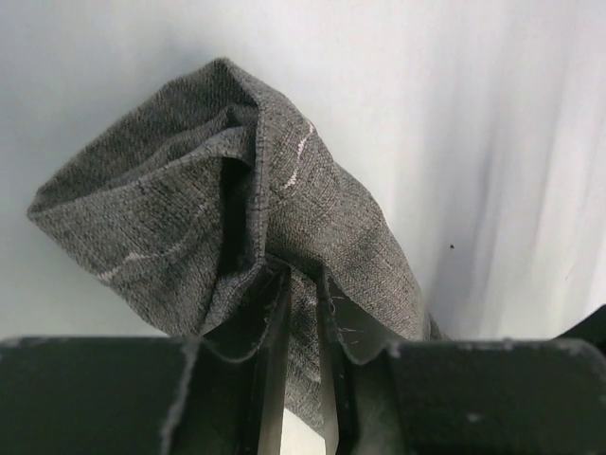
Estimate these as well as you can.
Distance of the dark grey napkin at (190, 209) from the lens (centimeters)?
Looks like 11.1 cm.
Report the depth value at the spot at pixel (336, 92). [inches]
I'd say 6.0 in.
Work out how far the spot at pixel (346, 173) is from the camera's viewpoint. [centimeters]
Looks like 14.1 cm.
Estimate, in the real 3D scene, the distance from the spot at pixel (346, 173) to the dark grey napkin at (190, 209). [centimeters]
Around 6.0 cm.
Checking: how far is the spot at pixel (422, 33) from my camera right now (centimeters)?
Looks like 17.2 cm.
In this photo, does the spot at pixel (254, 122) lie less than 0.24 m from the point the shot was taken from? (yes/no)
yes
